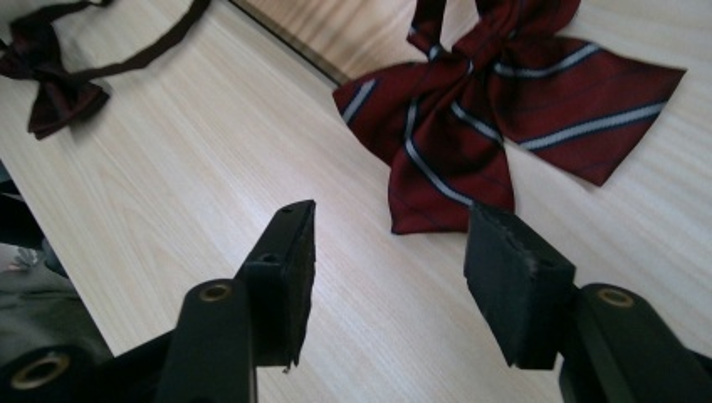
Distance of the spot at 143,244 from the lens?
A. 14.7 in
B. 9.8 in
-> B
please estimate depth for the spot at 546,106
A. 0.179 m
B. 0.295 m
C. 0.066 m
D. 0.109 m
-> A
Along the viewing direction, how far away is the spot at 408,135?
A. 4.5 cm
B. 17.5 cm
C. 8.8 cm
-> B
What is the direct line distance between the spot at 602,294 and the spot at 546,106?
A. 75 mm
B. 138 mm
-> B
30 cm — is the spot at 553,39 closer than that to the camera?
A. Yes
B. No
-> A
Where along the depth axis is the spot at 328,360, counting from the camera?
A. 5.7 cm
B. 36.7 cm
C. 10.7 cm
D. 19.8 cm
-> D
